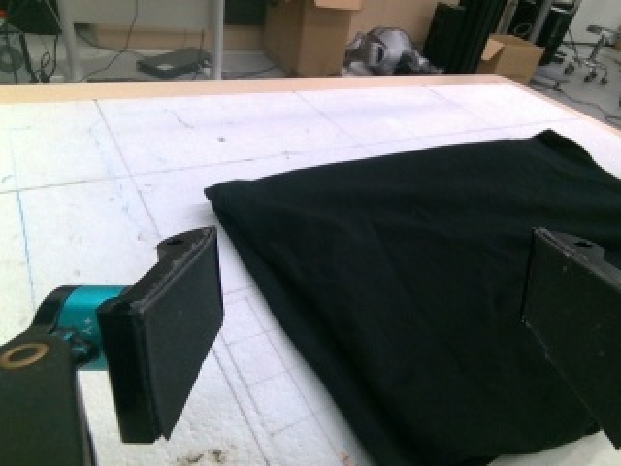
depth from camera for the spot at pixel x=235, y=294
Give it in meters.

0.223 m

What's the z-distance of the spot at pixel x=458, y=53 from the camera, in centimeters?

139.4 cm

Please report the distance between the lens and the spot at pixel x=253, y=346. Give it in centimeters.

19.9 cm

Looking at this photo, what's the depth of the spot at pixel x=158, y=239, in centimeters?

24.7 cm

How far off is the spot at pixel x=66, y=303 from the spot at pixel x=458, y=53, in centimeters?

155.5 cm

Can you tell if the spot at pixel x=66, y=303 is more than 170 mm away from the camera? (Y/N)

N

